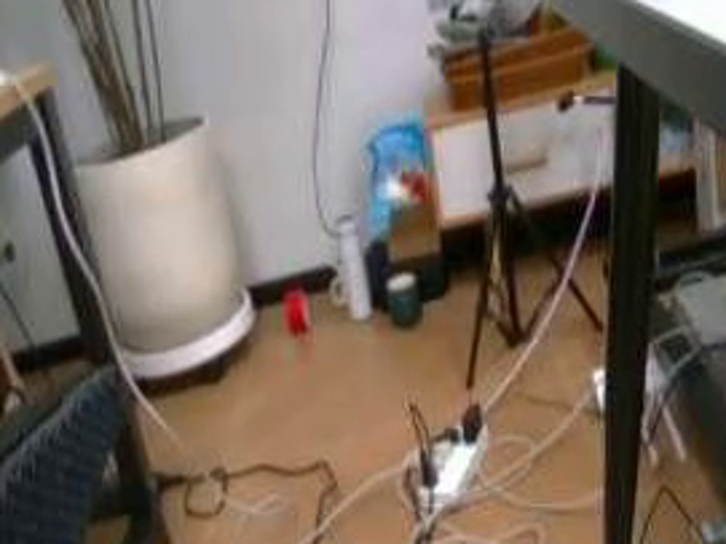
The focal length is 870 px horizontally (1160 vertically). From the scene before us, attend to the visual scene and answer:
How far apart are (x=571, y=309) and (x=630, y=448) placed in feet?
3.895

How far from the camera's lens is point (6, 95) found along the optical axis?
4.500ft

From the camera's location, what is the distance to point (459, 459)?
1.715 meters

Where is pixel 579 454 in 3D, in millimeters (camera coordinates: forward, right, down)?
(1650, 425, 264)

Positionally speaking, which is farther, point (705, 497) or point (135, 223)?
point (135, 223)

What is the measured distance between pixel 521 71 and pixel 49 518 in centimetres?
223.4

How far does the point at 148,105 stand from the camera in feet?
7.871

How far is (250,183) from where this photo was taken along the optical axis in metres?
2.628

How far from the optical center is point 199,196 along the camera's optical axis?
2290 millimetres

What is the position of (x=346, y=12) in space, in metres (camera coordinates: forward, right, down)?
(2.542, -0.037, -0.549)

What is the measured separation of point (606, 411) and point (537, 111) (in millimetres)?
1310

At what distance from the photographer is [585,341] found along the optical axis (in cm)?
200.9

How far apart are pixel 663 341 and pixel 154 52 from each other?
57.14 inches

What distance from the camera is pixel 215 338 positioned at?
232.3 centimetres

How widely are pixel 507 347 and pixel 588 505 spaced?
59.7 cm

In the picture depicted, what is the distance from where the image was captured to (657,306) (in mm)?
1800

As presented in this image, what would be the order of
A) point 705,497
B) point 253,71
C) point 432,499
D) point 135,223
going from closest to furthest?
point 705,497
point 432,499
point 135,223
point 253,71

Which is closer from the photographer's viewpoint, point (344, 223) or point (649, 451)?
point (649, 451)

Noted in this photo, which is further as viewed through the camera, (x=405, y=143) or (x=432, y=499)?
(x=405, y=143)

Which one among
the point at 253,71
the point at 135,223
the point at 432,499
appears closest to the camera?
the point at 432,499

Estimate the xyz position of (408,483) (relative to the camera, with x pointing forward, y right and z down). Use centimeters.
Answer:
(171.3, 9.6, 31.7)

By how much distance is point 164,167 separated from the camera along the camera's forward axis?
2.212m

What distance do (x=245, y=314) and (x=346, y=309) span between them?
30.2cm
